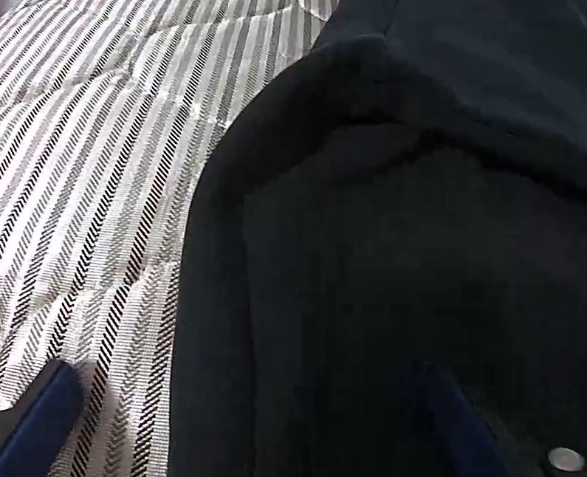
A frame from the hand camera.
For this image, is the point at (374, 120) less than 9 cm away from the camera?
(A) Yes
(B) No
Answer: (B)
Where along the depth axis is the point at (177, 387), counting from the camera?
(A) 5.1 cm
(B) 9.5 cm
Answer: (B)
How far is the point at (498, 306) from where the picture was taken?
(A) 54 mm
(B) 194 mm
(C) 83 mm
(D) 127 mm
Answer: (D)
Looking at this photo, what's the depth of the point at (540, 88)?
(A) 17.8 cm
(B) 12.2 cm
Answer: (A)
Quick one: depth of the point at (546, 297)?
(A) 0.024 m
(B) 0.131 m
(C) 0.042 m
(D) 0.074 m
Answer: (B)
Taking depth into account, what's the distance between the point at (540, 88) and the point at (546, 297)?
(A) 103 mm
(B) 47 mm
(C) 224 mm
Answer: (A)
